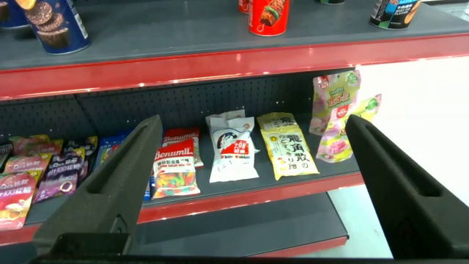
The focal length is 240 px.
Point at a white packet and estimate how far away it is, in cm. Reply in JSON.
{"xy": [230, 131], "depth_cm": 76.2}
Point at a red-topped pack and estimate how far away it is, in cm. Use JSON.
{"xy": [176, 135], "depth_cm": 82.1}
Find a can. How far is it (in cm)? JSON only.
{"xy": [393, 14], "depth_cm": 41.4}
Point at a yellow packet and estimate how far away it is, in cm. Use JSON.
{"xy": [290, 157], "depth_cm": 75.9}
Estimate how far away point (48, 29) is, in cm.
33.5
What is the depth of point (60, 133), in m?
0.812
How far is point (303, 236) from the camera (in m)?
1.050
